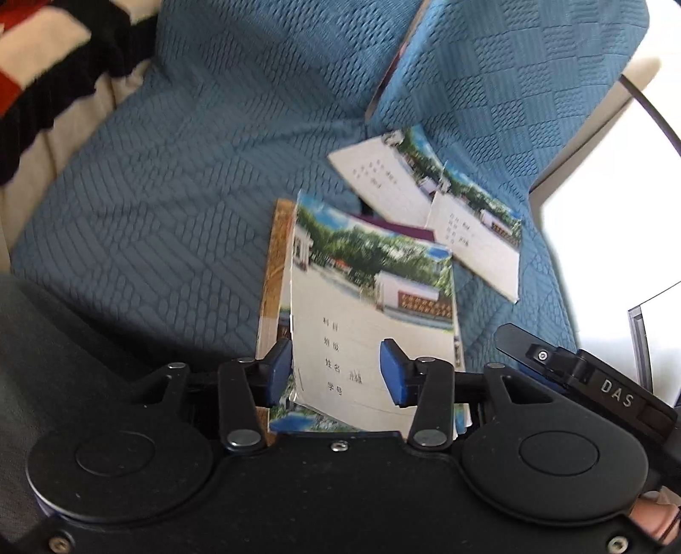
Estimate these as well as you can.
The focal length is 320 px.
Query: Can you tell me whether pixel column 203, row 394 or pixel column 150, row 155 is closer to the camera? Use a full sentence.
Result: Comparing how far pixel column 203, row 394 and pixel column 150, row 155 are from the camera, the nearer is pixel column 203, row 394.
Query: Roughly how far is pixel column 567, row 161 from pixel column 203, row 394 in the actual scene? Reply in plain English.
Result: Straight-line distance, pixel column 567, row 161 to pixel column 203, row 394: 76.7 cm.
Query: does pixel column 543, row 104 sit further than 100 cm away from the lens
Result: Nope.
